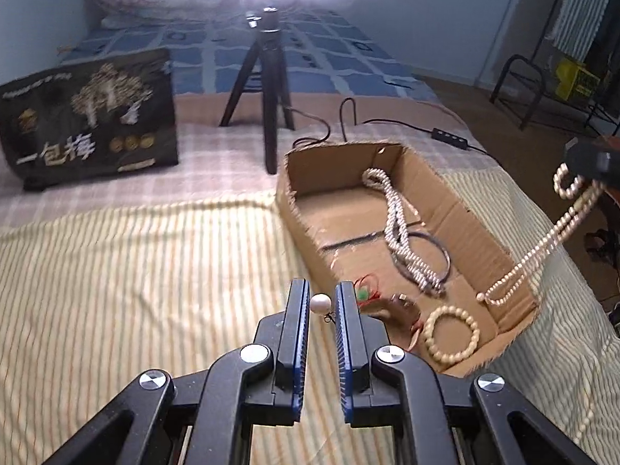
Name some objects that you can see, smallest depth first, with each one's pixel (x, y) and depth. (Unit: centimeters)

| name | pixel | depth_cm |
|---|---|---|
| cardboard box | [336, 223] | 35.1 |
| black tripod | [267, 48] | 35.2 |

